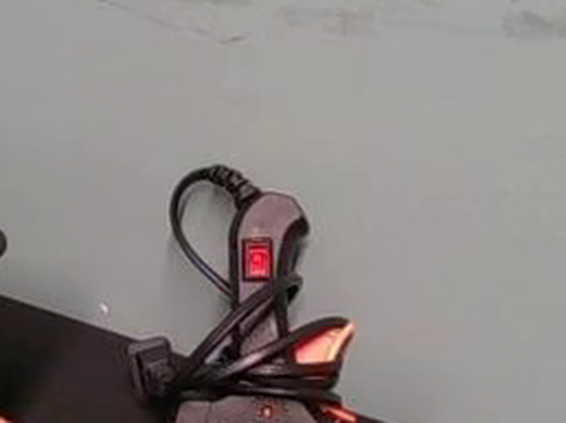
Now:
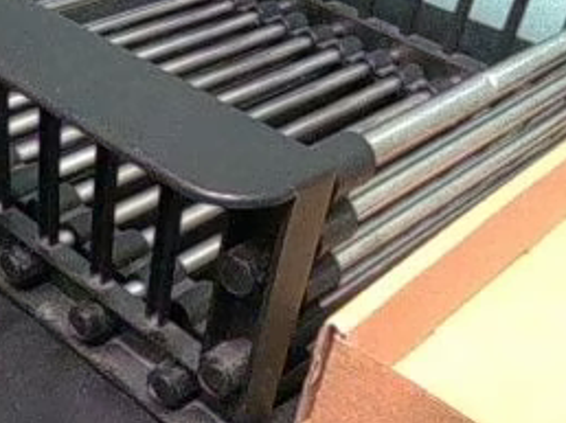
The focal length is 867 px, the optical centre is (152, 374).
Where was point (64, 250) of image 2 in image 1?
out of view
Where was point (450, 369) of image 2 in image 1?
out of view
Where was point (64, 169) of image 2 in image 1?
out of view
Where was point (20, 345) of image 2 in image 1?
out of view
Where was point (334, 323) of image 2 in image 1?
out of view
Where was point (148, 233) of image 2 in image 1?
out of view
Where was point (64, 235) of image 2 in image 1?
out of view
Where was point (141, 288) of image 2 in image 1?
out of view
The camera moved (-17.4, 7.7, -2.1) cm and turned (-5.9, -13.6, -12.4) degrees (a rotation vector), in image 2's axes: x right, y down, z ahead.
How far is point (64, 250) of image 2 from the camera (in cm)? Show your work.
Same point in image 1: out of view, so can't triangulate
Estimated depth ≈ 25.1 cm
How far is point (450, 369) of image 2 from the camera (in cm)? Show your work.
Same point in image 1: out of view, so can't triangulate
Estimated depth ≈ 25.7 cm
